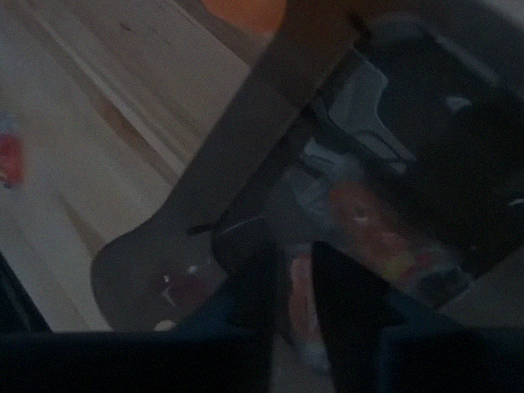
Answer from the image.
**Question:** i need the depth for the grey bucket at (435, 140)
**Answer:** From where the picture was taken, the grey bucket at (435, 140) is about 166 millimeters away.

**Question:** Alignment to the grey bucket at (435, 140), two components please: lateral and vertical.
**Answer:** To line the gripper up with the grey bucket at (435, 140), it should move 68 millimeters right and 22 millimeters up.

